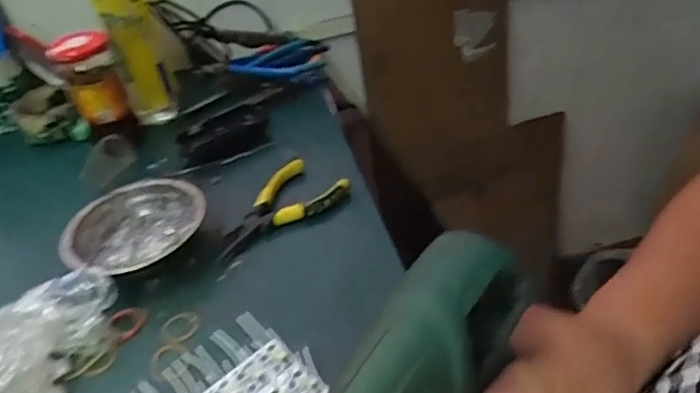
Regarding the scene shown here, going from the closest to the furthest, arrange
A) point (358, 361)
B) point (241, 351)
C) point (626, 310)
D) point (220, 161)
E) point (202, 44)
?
1. point (358, 361)
2. point (626, 310)
3. point (241, 351)
4. point (220, 161)
5. point (202, 44)

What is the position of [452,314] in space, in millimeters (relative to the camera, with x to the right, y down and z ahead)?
(34, 39, 191)

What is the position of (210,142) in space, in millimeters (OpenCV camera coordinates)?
(-159, -62, 650)

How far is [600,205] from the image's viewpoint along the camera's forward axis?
109.6cm

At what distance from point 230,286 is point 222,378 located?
9.8 centimetres

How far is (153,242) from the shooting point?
0.53 meters

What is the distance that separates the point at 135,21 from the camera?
0.67m

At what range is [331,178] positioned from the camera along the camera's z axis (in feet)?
1.96

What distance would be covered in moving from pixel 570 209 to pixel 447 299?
0.97 m

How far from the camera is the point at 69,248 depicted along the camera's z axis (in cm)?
51.4

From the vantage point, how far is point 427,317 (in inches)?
7.52

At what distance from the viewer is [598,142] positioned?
971 mm

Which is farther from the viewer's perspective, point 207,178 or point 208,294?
point 207,178

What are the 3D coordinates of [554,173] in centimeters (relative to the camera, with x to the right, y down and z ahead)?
(35.3, -3.9, 98.4)

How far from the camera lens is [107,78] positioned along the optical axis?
636 millimetres

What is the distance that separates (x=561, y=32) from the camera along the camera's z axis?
799mm

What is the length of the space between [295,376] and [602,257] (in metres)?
0.80

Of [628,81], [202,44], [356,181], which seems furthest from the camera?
[628,81]

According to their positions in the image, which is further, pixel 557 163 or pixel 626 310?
pixel 557 163

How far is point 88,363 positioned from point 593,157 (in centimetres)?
86.1

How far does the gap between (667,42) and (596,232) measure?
1.377 feet

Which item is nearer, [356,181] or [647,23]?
[356,181]

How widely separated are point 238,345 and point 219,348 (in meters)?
0.02
